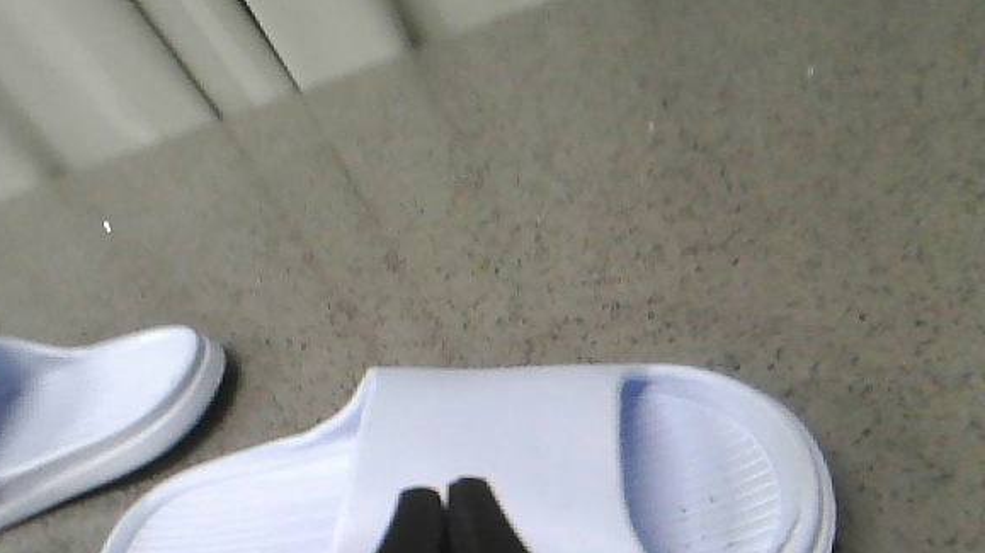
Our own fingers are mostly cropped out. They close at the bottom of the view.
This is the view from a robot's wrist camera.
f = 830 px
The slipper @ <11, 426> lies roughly 35.3 cm from the fingertips.
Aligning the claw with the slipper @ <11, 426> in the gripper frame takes 20.5 cm left and 11.8 cm down.
